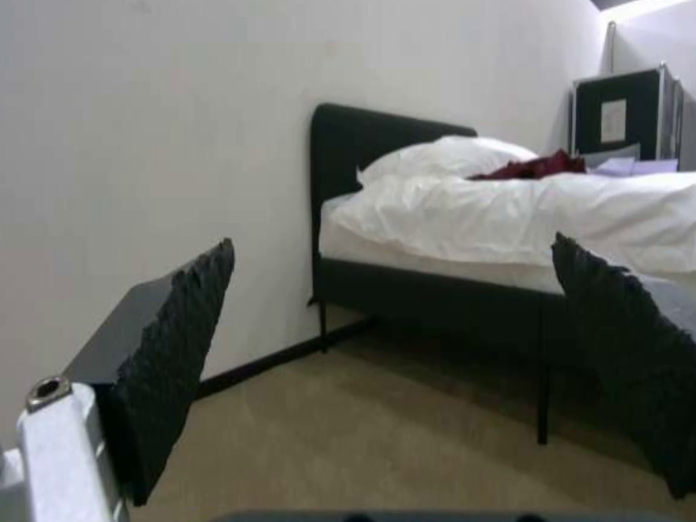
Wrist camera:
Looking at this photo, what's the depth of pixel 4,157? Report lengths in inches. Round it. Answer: 42 inches
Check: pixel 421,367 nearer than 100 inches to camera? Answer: yes
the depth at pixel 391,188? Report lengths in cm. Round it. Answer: 147 centimetres
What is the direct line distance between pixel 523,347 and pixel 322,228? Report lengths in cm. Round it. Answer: 91 centimetres
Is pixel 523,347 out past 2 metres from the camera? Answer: no
